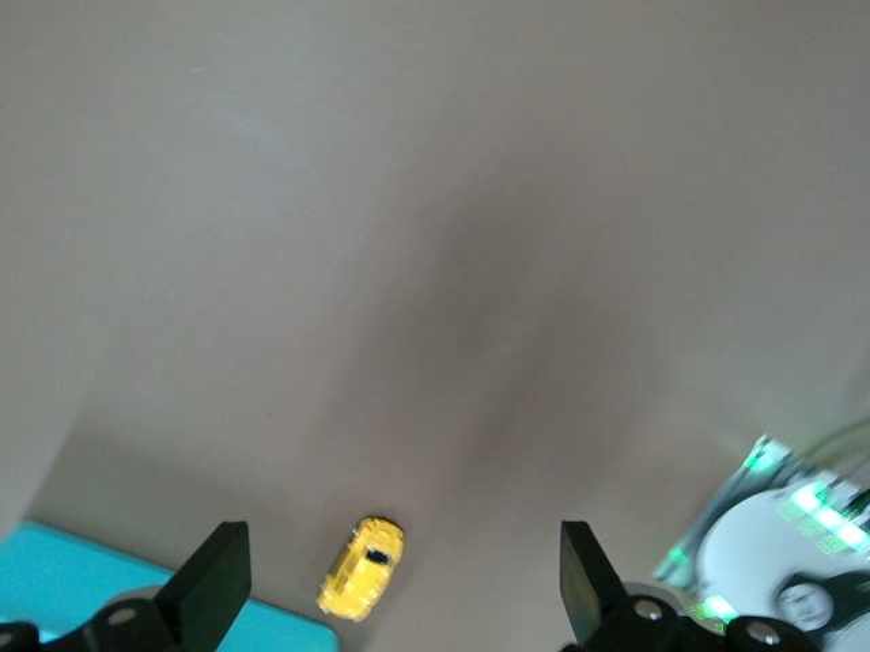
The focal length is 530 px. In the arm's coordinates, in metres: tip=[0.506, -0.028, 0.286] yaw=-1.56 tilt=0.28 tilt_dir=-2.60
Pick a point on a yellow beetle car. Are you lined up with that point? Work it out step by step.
Yellow beetle car: pixel (360, 567)
Spot straight below the gripper: (379, 325)
Error right in the picture: about -0.026 m
Error up in the picture: about -0.187 m
Picture right, in the arm's axes = (cos(yaw), sin(yaw)) = (cos(-1.56), sin(-1.56)) = (0.011, -1.000)
Picture up, in the arm's axes = (-sin(yaw), cos(yaw)) = (1.000, 0.011)
Move = error right * picture right + error up * picture up = -0.026 * (0.011, -1.000) + (-0.187) * (1.000, 0.011) = (-0.187, 0.024) m
Goal = tip + move = (0.506, -0.028) + (-0.187, 0.024) = (0.319, -0.004) m
Distance to move = sqrt((-0.187)^2 + 0.024^2) = 0.189 m
Lined up (within 0.02 m)? 0.189 >= 0.02, so no
